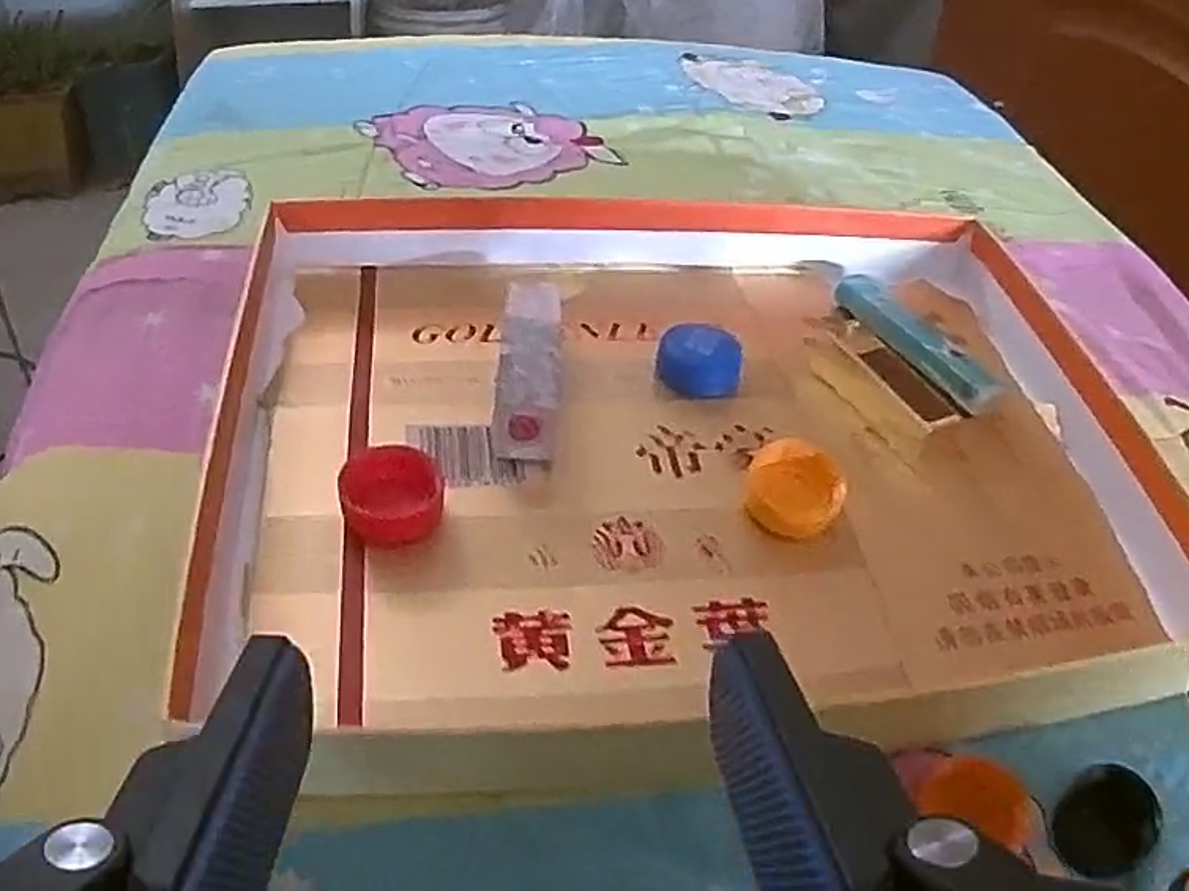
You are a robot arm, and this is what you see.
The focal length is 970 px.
Looking at the picture, would you say the red cap at pixel (390, 488) is left or right of the blue cap at pixel (697, 360)?
left
Given a 2 centimetres finger opening, is the red cap at pixel (390, 488) too wide?
Yes
